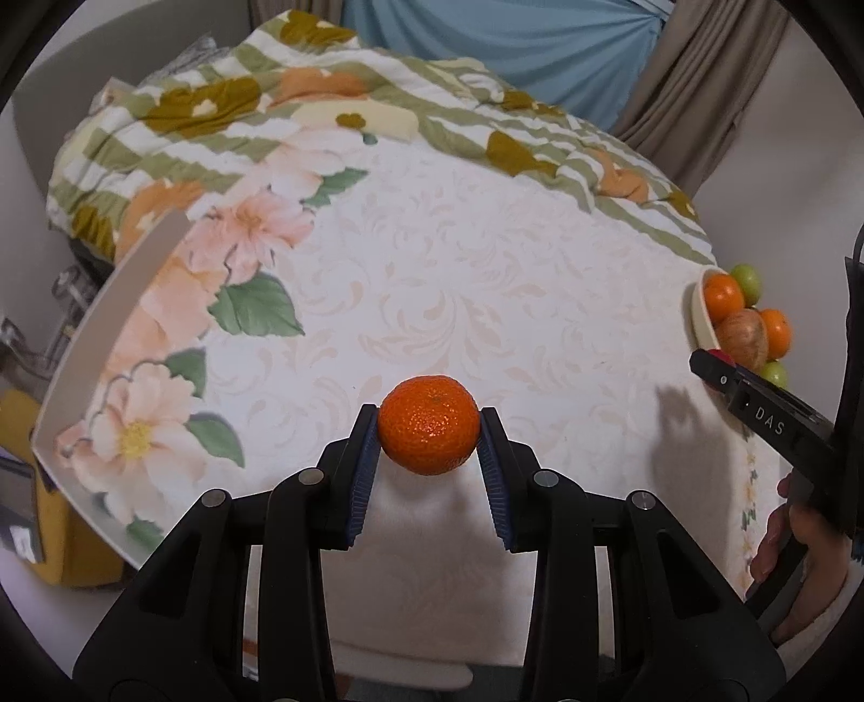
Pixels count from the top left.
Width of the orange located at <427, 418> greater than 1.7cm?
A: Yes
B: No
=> A: Yes
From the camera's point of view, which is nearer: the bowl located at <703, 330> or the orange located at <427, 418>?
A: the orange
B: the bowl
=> A: the orange
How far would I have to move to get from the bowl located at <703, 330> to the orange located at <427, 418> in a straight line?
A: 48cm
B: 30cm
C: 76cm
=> B: 30cm
